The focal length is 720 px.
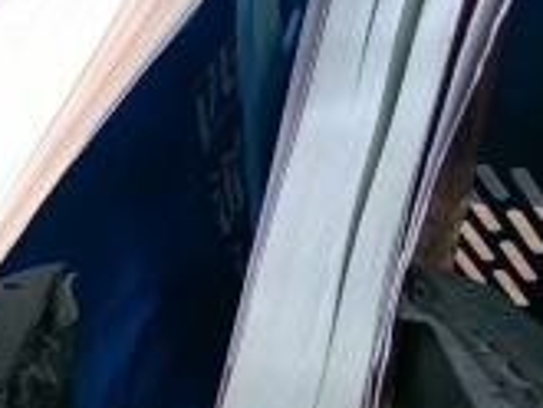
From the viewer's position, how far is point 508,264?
28.6 cm

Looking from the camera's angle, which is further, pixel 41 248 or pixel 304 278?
pixel 41 248

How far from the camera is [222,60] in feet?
0.54

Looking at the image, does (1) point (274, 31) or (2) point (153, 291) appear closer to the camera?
(1) point (274, 31)

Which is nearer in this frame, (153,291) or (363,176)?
(363,176)

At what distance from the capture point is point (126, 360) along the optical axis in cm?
15.9

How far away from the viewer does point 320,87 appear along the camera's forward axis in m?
0.12

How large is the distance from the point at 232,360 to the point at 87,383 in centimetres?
6.2

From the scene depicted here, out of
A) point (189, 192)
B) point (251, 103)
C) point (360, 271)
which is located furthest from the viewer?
point (189, 192)

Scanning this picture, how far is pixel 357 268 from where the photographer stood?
0.316 feet

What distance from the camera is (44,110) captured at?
13.2cm

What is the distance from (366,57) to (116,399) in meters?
0.09

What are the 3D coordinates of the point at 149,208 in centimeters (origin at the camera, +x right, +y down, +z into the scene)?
(-2.7, 0.1, 15.3)

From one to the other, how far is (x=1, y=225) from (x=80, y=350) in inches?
1.45

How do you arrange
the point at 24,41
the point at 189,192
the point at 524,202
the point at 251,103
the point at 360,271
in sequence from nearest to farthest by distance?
the point at 360,271, the point at 251,103, the point at 24,41, the point at 189,192, the point at 524,202

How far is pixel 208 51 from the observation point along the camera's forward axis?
0.513ft

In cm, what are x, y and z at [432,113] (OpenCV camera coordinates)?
(2.4, -1.4, 11.7)

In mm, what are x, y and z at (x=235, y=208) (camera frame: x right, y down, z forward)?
(-11, 2, 201)

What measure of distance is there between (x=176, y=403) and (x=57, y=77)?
94 millimetres

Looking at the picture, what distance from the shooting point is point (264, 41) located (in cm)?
12.1

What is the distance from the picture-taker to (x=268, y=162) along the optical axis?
12.9cm

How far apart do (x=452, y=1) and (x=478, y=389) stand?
2.94 inches
